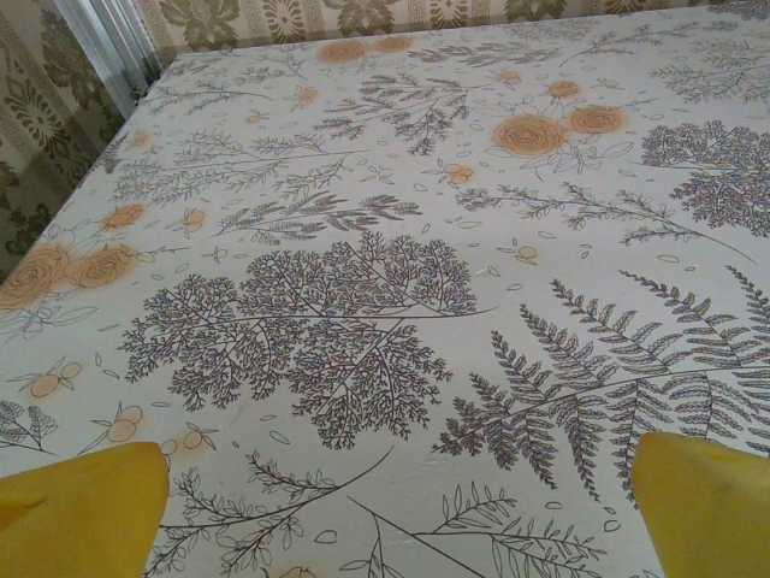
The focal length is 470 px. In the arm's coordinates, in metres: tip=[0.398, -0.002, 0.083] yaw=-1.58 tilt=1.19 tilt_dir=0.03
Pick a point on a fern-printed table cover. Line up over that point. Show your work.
Fern-printed table cover: pixel (397, 283)
Going straight down, the gripper lands at: (420, 548)
Gap right in the image ≈ -0.005 m
Gap up in the image ≈ 0.107 m
Image right, in the arm's axes = (cos(yaw), sin(yaw)) = (cos(-1.58), sin(-1.58)) = (-0.009, -1.000)
Image up, in the arm's axes = (-sin(yaw), cos(yaw)) = (1.000, -0.009)
Move = gap right · image right + gap up · image up = -0.005 · (-0.009, -1.000) + 0.107 · (1.000, -0.009) = (0.107, 0.004) m
Target = tip + move = (0.398, -0.002) + (0.107, 0.004) = (0.505, 0.002) m
Length of the move = √(0.107² + 0.004²) = 0.107 m
Already lined up (within 0.02 m)? 0.107 ≥ 0.02, so no
